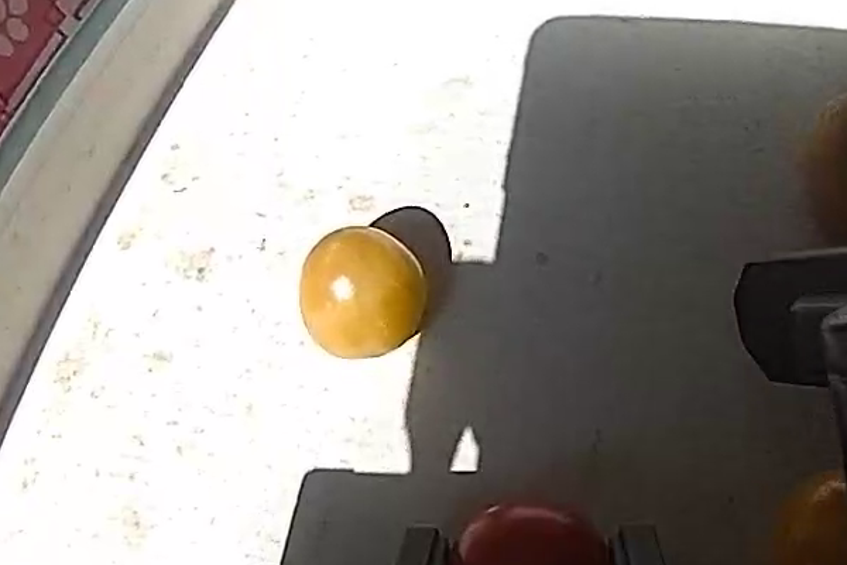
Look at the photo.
Operator: Could a parallel gripper set to 9 mm close around the small round orange-yellow fruit at (362, 278)? (Y/N)
Robot: N
